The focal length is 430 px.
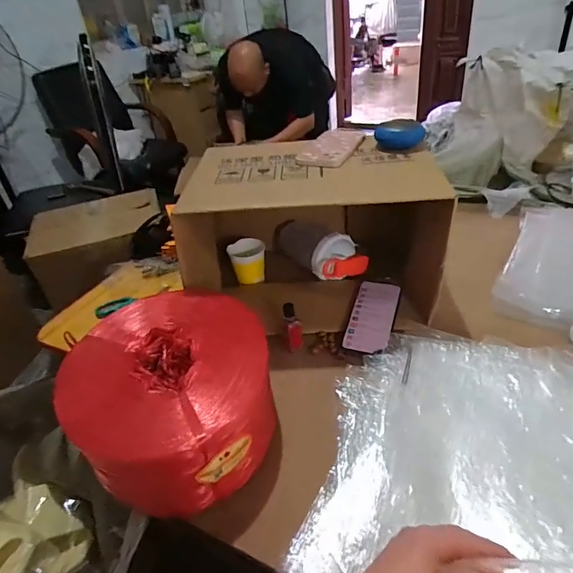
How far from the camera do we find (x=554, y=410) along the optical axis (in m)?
0.527

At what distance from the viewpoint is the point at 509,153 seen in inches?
94.22

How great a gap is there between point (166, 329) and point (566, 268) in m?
0.710

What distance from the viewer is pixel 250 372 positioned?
1.673ft

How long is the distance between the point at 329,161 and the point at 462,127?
3.124ft

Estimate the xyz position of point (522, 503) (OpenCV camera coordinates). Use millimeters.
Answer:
(249, 229, 449)

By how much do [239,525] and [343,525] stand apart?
0.118 metres

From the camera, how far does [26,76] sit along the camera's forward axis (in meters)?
2.113

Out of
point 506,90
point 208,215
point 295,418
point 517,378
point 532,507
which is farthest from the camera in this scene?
point 506,90

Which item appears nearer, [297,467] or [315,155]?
[297,467]

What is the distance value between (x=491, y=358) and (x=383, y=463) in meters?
0.230

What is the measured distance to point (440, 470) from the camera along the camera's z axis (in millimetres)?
484

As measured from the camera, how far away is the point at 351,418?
0.578 m

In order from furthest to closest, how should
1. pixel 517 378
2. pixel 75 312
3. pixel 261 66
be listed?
pixel 261 66
pixel 75 312
pixel 517 378

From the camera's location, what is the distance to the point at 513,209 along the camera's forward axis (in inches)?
40.45

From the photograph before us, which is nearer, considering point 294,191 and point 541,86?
point 294,191

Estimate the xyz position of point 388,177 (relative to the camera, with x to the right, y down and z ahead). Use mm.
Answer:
(157, -167, 653)

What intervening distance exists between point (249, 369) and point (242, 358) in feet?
0.066

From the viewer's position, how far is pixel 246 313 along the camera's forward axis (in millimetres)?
605

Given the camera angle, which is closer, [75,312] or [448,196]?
[448,196]

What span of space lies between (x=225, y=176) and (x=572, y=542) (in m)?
0.637

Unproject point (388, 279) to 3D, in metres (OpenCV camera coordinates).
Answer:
(0.197, -0.014, 0.822)

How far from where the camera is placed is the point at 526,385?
1.833 ft
